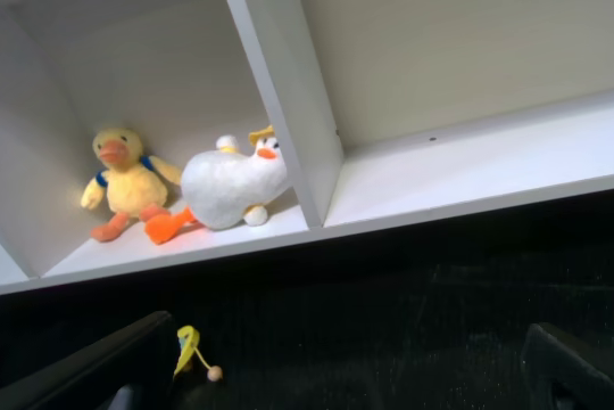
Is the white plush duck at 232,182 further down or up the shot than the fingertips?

up

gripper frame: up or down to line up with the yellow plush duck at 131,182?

down

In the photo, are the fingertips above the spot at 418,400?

yes

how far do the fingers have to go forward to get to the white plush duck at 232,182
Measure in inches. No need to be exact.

9 in

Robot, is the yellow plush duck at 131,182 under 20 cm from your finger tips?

no

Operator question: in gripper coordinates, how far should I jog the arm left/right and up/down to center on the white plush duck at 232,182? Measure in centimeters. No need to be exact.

12 cm left; 7 cm down

